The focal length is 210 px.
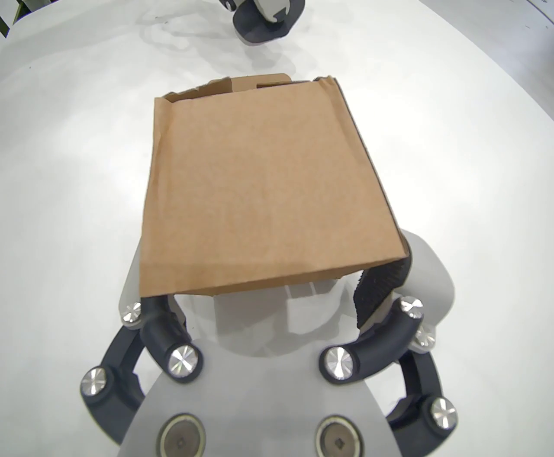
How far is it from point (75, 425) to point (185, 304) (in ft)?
0.32

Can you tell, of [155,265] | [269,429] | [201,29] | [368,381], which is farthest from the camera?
[201,29]

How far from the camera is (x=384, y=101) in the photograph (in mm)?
188

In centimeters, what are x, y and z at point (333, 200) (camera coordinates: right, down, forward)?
(2.2, -0.7, 6.8)

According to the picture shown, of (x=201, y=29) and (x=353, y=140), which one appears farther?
(x=201, y=29)

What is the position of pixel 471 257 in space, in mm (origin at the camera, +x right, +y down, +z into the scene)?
(148, 25, 138)

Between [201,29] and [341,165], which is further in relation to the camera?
[201,29]

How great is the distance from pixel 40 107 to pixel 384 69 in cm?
36.6

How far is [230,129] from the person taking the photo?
7.9 cm

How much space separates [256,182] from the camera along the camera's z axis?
0.07 m

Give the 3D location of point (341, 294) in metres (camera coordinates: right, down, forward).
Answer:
(0.048, 0.047, 0.134)

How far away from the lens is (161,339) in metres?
0.07

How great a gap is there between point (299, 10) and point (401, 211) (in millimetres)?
181

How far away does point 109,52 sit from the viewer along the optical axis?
229mm

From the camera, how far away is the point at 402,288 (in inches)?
2.76

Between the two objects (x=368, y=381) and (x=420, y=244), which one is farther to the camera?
(x=368, y=381)

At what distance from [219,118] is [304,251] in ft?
0.20

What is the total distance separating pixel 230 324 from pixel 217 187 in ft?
0.32

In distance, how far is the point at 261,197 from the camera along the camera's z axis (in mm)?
69

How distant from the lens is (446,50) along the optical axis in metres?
0.21

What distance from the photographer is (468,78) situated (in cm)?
19.7

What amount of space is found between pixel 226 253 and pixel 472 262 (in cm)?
17.7

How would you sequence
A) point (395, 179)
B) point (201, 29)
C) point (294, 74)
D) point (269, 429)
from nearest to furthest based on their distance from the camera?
1. point (269, 429)
2. point (395, 179)
3. point (294, 74)
4. point (201, 29)
